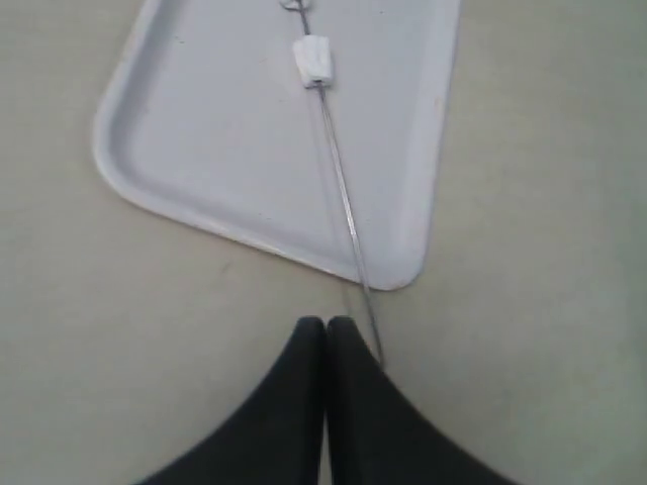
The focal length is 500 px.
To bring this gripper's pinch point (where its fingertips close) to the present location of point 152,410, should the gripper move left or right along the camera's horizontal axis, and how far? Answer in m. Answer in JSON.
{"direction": "left", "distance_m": 0.074}

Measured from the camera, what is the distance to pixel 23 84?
21.5cm

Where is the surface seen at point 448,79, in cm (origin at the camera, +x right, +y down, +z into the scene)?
(9.2, -10.2, 36.4)

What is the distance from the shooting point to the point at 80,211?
8.49 inches

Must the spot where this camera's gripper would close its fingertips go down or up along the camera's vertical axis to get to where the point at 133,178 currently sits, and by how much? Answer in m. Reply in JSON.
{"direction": "up", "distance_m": 0.051}

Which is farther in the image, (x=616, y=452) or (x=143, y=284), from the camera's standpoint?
(x=616, y=452)

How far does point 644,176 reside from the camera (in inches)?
19.98

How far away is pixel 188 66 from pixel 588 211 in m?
0.359

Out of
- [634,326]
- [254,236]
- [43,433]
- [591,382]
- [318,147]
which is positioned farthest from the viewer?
[634,326]

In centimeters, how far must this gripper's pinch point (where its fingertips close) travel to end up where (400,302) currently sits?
18.8

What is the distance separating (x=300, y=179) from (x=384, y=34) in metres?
0.132

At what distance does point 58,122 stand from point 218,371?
13.2cm

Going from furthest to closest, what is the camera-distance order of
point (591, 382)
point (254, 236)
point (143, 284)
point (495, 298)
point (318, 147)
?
point (591, 382) → point (495, 298) → point (318, 147) → point (254, 236) → point (143, 284)

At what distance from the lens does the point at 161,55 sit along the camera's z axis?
24.8 cm

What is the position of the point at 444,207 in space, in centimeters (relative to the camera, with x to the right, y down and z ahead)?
(8.4, -0.8, 34.0)

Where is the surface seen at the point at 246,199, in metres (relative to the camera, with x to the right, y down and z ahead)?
(-0.039, -0.011, 0.257)

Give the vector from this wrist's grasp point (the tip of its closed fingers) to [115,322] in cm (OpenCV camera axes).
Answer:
(-9.0, 1.2, 9.4)

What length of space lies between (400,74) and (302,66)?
0.266ft

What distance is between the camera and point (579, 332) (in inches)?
15.52

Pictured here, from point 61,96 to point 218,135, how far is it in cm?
7.2

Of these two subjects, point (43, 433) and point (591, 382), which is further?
point (591, 382)

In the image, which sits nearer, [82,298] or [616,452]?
[82,298]

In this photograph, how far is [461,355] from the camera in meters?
0.320

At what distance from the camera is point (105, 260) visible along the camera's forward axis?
21.7 centimetres

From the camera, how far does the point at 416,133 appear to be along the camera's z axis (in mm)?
336

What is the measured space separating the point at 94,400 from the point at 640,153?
0.538m

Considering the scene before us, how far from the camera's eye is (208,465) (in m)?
0.061
